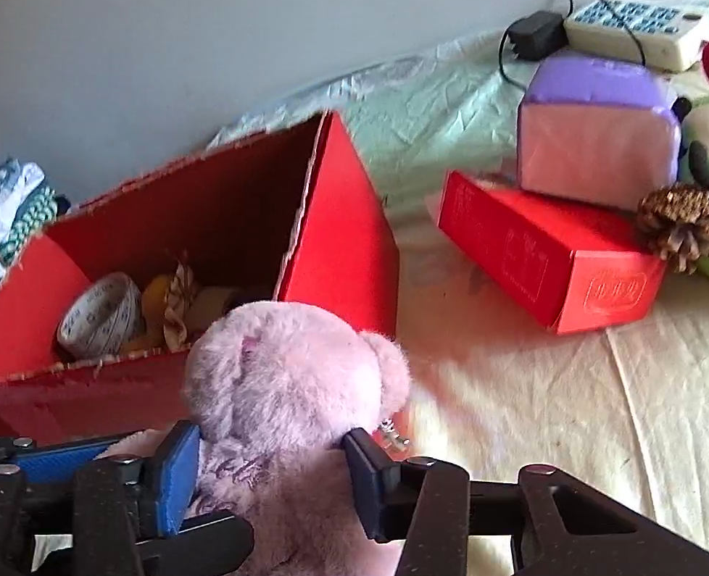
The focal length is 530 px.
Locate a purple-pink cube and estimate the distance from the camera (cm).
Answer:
(596,122), 27.4 cm

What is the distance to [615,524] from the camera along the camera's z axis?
0.240 feet

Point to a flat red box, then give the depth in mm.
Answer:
[546,261], 258 mm

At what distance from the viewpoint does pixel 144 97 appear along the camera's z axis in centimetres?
75.2

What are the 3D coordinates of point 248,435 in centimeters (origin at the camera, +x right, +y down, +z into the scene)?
(-2.4, 3.5, 12.3)

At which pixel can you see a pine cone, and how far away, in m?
(680,224), 0.246 m

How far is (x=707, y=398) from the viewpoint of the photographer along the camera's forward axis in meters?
0.235

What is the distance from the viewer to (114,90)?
746 mm

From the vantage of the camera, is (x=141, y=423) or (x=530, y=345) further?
(x=530, y=345)

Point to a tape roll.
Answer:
(97, 314)

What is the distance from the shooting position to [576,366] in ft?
0.928

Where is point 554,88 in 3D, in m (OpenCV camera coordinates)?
(0.123, -0.118, 0.294)

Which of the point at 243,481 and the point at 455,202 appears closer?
the point at 243,481

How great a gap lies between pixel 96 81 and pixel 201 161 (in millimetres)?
532

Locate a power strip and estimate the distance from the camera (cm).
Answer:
(633, 25), 45.4 cm

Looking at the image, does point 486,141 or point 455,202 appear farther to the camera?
point 486,141

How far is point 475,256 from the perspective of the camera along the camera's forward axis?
1.043ft

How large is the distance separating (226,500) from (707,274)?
298mm

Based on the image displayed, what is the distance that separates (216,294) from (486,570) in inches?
10.83

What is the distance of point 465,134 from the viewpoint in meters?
0.491

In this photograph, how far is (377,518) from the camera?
0.315 feet

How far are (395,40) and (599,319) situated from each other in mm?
512
